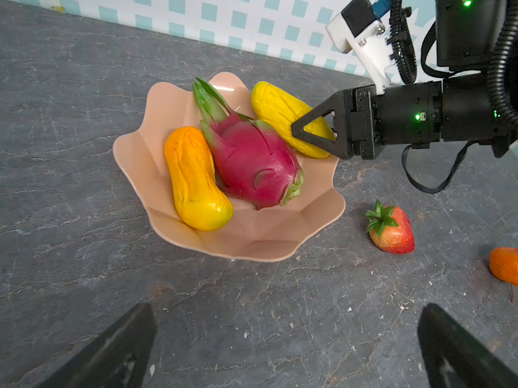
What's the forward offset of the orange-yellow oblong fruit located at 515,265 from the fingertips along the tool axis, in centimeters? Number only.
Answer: 20.3
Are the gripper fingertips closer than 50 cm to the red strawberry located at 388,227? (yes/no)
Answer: yes
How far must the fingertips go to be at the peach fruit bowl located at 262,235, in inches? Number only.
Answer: 7.7
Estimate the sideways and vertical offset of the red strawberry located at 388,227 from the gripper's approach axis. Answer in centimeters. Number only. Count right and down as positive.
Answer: [13.4, 12.0]
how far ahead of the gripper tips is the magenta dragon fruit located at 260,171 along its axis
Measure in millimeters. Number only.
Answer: 182
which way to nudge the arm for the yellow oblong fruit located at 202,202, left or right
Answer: left
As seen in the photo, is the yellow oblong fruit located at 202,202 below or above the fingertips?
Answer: above
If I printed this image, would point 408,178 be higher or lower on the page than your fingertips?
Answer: higher
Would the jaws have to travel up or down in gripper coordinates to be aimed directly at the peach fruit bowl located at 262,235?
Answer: down
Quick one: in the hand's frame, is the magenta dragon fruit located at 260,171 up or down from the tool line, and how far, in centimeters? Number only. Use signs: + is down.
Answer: 3.6
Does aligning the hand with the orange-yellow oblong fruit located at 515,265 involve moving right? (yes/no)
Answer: yes
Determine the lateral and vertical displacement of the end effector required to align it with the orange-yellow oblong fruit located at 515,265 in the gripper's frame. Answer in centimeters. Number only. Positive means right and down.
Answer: [31.9, 18.3]
